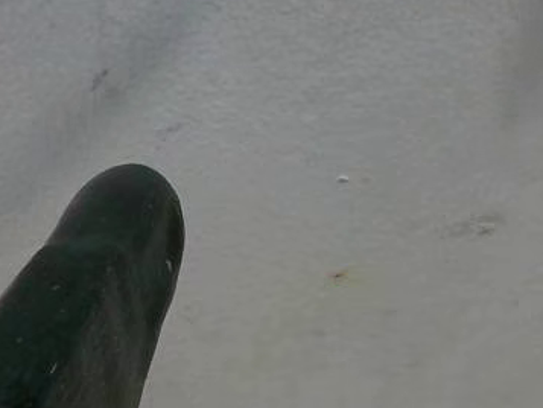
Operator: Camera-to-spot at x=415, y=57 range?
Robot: 8.9 inches from the camera.
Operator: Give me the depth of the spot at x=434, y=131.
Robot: Approximately 9.8 inches.
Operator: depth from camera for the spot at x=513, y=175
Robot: Its depth is about 10.7 inches.
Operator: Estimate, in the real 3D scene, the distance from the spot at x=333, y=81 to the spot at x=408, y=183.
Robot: Estimated: 2.5 inches.
